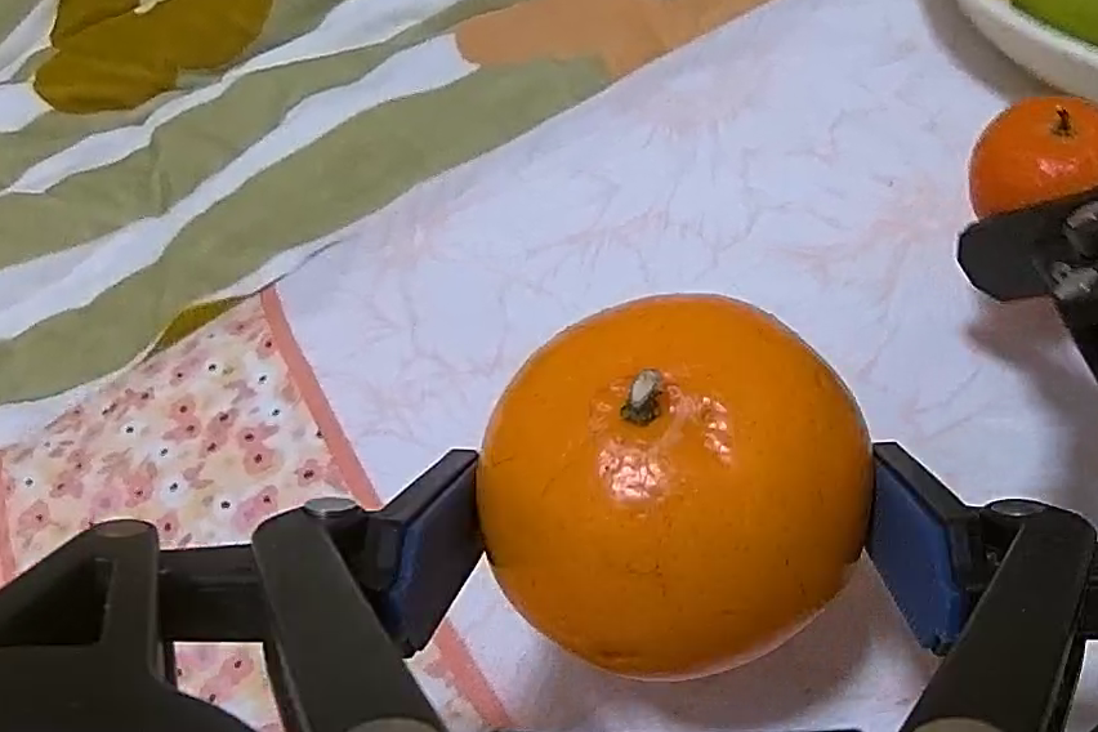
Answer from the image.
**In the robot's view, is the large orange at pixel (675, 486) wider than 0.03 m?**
yep

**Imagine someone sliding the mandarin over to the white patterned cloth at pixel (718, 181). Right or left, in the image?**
left

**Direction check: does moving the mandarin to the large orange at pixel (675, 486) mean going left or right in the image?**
left

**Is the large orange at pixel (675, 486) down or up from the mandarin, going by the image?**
down

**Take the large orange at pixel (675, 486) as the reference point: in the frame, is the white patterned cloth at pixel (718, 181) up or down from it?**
up

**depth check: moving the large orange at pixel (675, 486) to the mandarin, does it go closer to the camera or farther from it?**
farther

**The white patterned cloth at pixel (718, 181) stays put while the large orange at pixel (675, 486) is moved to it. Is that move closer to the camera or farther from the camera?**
farther

